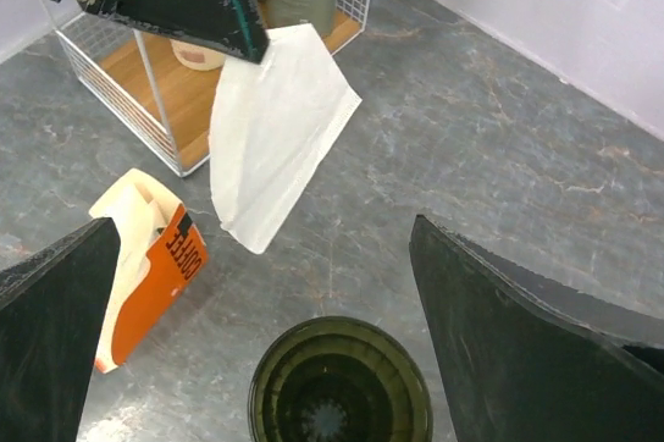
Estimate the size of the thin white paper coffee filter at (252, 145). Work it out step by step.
True size ≈ 10.0 cm
Edges: (214, 206), (320, 39)
Size in the image = √((320 - 214)² + (206 - 39)²) = 198 px
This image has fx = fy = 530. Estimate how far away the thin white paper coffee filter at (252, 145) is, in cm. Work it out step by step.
Depth = focal length × true size / size in the image = 530 × 10.0 / 198 = 26.8 cm
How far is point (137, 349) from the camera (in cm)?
48.3
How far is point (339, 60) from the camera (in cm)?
64.9
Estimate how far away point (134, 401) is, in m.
0.462
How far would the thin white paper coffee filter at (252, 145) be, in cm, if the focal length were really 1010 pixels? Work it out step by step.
Depth = focal length × true size / size in the image = 1010 × 10.0 / 198 = 51.0 cm
